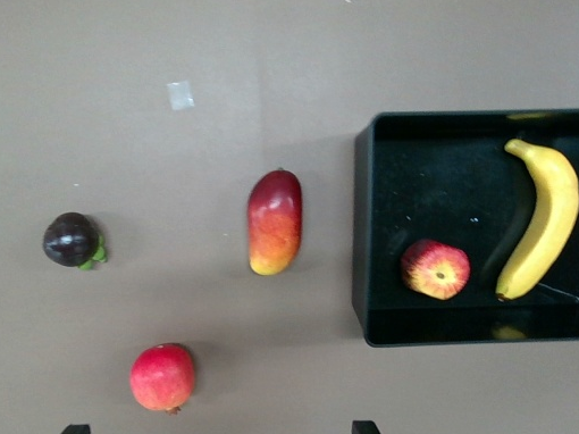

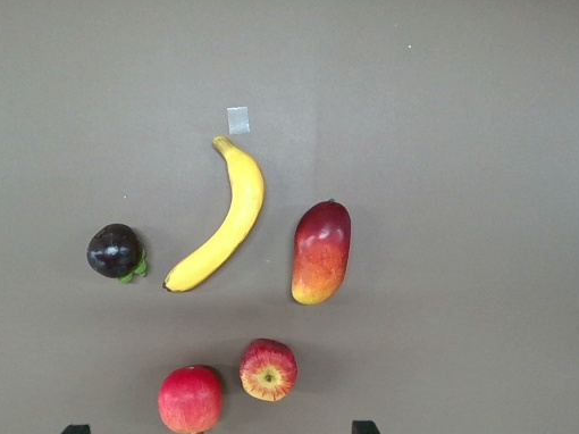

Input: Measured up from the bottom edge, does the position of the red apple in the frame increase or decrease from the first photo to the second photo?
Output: Decrease
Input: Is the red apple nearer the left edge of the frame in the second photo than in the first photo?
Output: Yes
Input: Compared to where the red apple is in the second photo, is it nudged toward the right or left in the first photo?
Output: Right
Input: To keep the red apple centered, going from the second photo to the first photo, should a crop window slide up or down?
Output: Up
